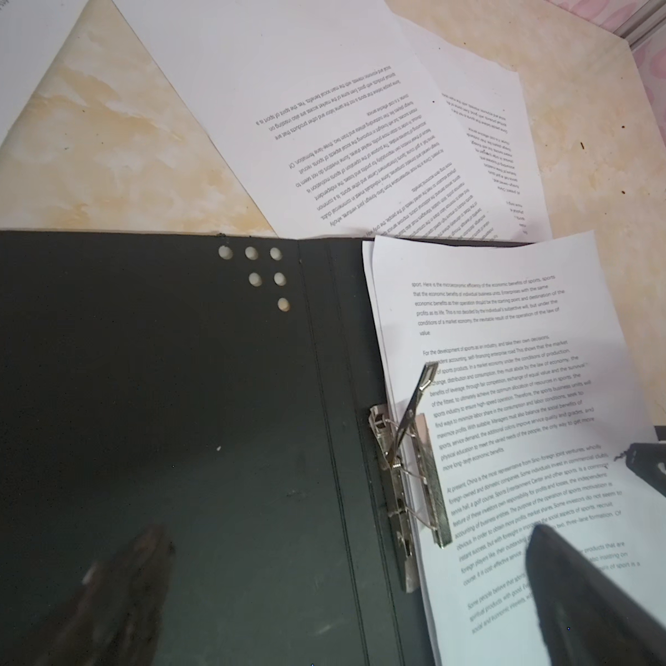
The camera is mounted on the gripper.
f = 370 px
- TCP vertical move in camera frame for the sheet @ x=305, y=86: up
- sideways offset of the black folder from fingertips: 11 cm left
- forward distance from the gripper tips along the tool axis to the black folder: 8 cm
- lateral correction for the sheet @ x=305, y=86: left
